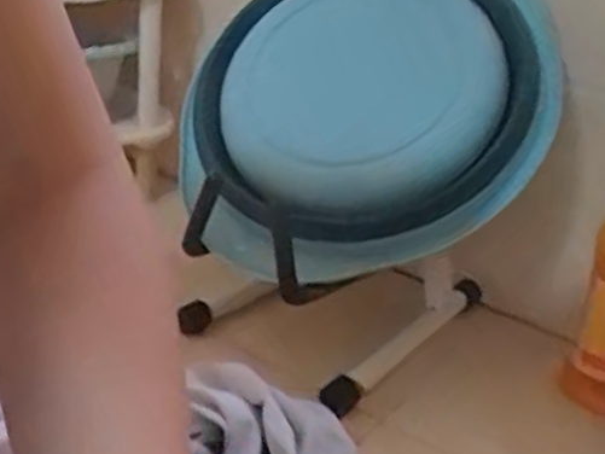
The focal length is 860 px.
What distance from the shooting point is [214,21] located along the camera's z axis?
1.127 meters

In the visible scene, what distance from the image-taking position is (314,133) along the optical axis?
863 mm

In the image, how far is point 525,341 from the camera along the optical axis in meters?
0.955

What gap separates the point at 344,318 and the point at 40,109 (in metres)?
0.772

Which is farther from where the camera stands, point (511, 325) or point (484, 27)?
point (511, 325)

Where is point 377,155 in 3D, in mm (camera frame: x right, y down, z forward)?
(73, -70, 847)

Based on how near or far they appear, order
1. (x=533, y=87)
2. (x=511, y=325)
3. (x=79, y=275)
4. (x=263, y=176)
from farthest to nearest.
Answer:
1. (x=511, y=325)
2. (x=263, y=176)
3. (x=533, y=87)
4. (x=79, y=275)

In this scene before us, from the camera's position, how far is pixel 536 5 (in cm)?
78.3

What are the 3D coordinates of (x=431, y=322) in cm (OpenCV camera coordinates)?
(14.7, 11.0, 99.0)

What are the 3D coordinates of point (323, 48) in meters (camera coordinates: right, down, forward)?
(0.020, -0.178, 0.866)

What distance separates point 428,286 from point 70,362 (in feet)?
2.388

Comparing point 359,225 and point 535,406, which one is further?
point 535,406

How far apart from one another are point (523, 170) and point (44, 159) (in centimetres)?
58.7

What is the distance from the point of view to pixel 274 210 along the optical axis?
0.763 m

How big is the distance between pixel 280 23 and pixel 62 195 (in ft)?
2.033

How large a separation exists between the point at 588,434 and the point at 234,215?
1.352 ft

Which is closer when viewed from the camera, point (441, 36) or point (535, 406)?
point (441, 36)

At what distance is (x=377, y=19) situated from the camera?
33.21 inches

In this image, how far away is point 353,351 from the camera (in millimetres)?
1037

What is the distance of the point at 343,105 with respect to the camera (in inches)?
33.80

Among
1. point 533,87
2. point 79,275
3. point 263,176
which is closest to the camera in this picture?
point 79,275

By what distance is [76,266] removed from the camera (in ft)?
0.981

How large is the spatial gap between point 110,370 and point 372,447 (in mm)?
534
